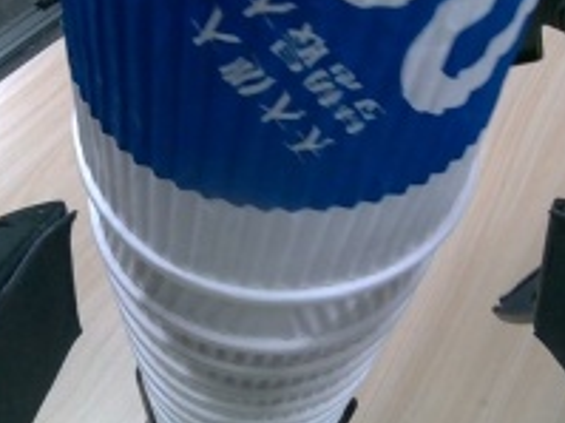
The rims at (271, 296) — depth? 10.6cm.
For this photo, is the surface at (486, 339) or the surface at (555, 55) closer to the camera? The surface at (486, 339).
At what distance from the camera does the surface at (557, 114) appear? 55.3cm.
I'd like the distance from the camera to the surface at (447, 387). 40.0cm.
What's the z-distance of the surface at (475, 248) from the camera? 46.2cm.
How far from the camera would you say the surface at (9, 95) is? 50.5cm.
Distance of the rims at (271, 296) relative to the surface at (486, 339)? 35.1cm.
